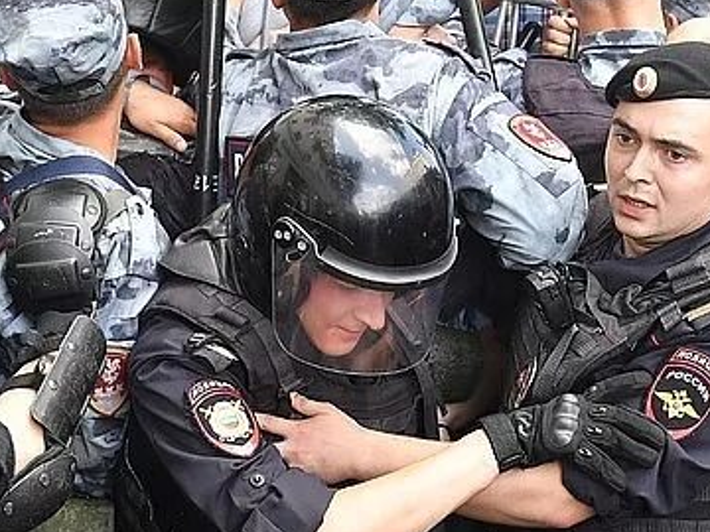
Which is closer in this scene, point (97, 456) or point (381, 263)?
point (381, 263)

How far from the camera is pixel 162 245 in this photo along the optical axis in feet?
9.74

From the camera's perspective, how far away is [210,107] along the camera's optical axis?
3262 millimetres

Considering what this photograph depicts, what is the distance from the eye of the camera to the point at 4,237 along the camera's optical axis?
2.74 meters

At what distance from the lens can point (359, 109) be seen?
2.53 meters

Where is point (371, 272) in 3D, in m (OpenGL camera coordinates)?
(0.03, -0.01, -2.41)

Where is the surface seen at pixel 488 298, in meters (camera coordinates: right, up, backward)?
(0.31, -0.08, -3.28)

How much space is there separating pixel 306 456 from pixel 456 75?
1.00 meters

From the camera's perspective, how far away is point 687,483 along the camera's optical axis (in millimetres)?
2655

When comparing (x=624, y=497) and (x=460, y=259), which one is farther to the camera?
(x=460, y=259)

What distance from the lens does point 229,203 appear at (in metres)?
2.69

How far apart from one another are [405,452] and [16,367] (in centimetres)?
82

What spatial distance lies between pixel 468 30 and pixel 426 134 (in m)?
1.23

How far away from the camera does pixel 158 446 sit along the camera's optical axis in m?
2.55

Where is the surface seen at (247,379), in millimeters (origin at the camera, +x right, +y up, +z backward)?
(-195, -207, -2595)

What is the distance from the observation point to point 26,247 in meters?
2.58

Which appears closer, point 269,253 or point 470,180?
point 269,253

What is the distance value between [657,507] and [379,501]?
1.80 feet

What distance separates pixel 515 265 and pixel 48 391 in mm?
1100

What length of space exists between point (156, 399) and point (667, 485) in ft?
3.15

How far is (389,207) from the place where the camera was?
240 cm
